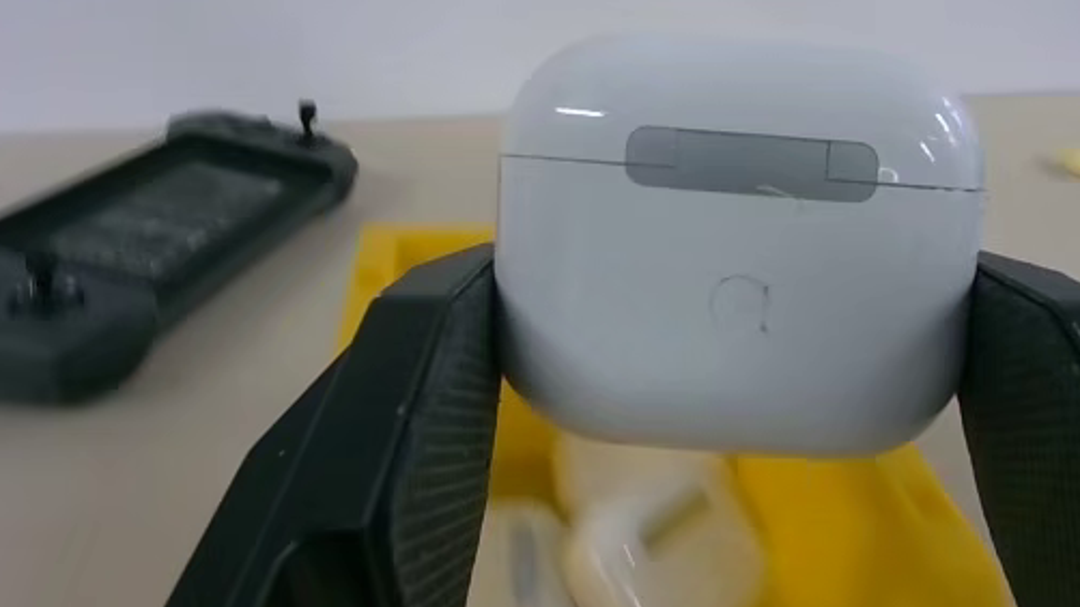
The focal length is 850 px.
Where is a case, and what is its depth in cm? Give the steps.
Position in the image: (739, 242)
Endpoints: (498, 232), (974, 260)
Size in pixels = √((974 - 498)² + (260 - 232)²) = 477 px
Real size ≈ 5.0 cm
Distance = focal length × real size / size in pixels = 850 × 5.0 / 477 = 8.9 cm
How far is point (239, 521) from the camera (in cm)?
6.0
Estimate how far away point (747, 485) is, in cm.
20.9
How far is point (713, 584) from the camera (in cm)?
18.7
